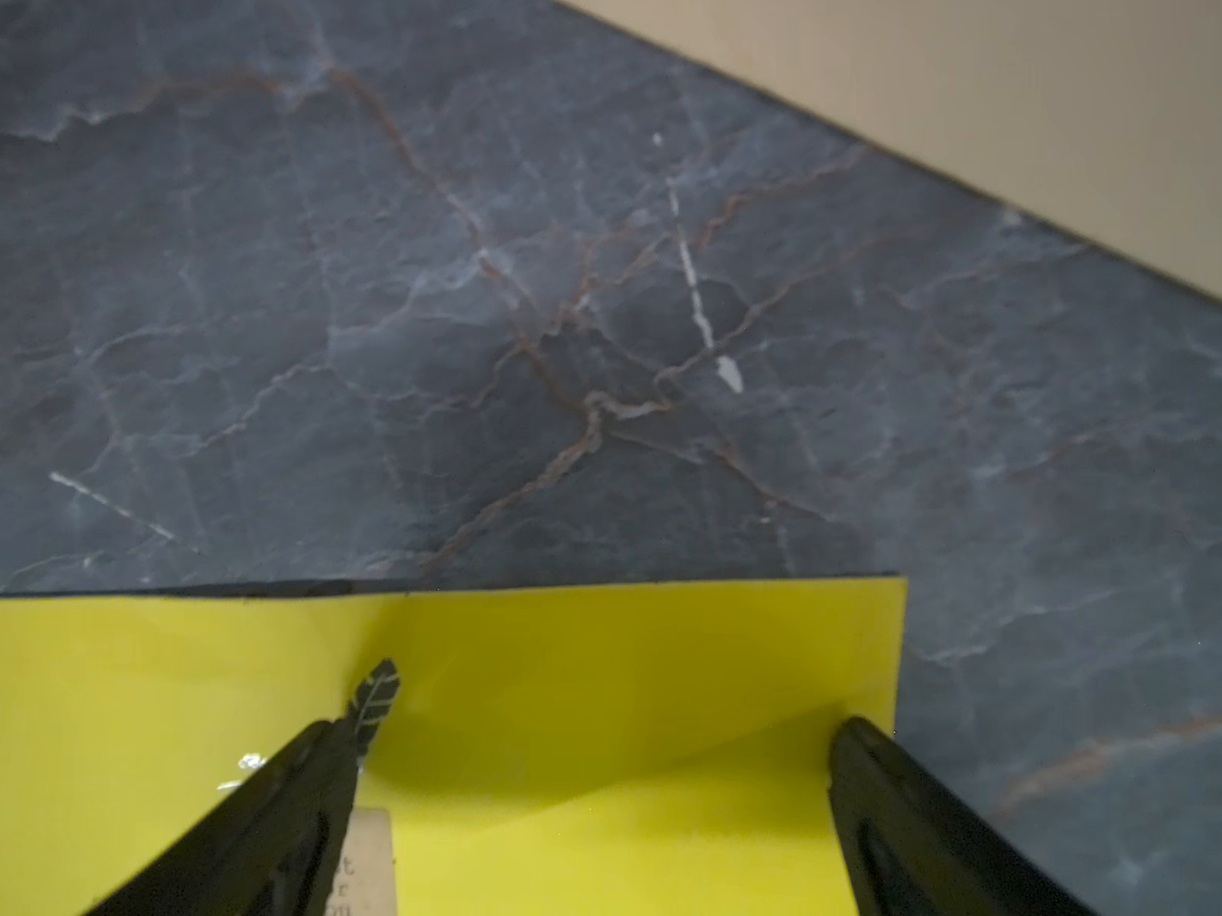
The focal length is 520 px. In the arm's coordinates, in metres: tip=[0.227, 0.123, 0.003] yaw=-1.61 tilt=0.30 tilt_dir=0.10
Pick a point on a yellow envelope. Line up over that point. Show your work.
Yellow envelope: at (596, 770)
Where the gripper would land: (593, 739)
Gap right in the image ≈ 0.000 m
Gap up in the image ≈ -0.006 m
Image right, in the arm's axes = (cos(yaw), sin(yaw)) = (cos(-1.61), sin(-1.61)) = (-0.039, -0.999)
Image up, in the arm's axes = (-sin(yaw), cos(yaw)) = (0.999, -0.039)
Move = gap right × image right + gap up × image up = 0.000 × (-0.039, -0.999) + (-0.006) × (0.999, -0.039) = (-0.006, 0.000) m
Target = tip + move = (0.227, 0.123) + (-0.006, 0.000) = (0.221, 0.123) m
Length of the move = √((-0.006)² + 0.000²) = 0.006 m
Already lined up (within 0.02 m)? 0.006 < 0.02, so yes
